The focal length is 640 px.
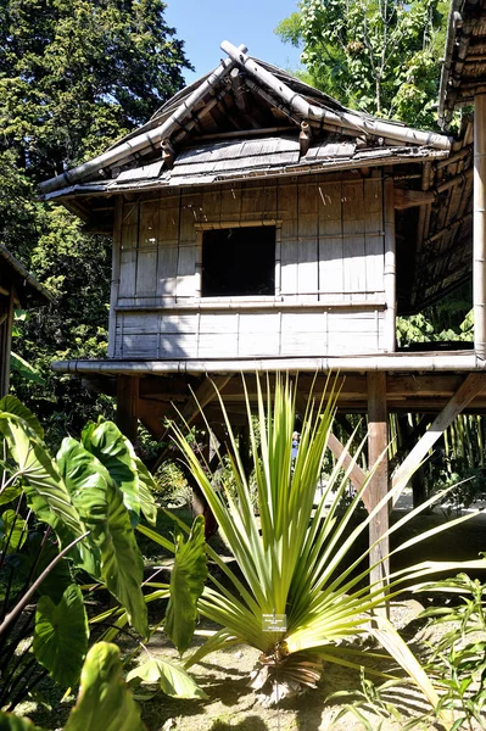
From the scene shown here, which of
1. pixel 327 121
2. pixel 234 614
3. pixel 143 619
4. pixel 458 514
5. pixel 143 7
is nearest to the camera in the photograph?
pixel 143 619

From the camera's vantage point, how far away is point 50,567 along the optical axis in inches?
87.4

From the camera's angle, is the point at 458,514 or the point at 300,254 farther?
the point at 458,514

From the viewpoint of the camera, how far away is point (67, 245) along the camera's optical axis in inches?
513

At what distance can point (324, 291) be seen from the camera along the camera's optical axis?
6.03m

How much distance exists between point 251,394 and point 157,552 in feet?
10.1

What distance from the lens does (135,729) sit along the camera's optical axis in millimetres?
1352

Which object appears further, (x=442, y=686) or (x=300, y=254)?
(x=300, y=254)

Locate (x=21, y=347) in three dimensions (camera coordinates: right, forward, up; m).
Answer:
(-4.27, 12.38, 0.34)

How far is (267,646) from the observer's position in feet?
12.4

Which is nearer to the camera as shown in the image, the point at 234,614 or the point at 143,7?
the point at 234,614

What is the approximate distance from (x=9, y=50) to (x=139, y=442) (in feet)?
41.7

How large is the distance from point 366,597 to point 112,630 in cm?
140

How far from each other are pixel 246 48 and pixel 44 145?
30.6 ft

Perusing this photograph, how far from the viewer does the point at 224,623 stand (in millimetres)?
3768

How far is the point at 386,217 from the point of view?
6.00 meters

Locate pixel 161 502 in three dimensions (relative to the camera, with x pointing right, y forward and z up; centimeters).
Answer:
(-166, 1307, -278)

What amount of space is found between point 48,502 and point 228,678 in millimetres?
2800

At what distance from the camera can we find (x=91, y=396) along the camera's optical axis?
44.1ft

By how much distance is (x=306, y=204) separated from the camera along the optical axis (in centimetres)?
625

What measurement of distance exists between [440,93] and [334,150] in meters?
1.15

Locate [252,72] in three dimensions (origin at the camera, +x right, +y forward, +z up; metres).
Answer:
(0.09, 6.01, 2.74)

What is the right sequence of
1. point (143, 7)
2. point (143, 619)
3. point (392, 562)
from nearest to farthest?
1. point (143, 619)
2. point (392, 562)
3. point (143, 7)
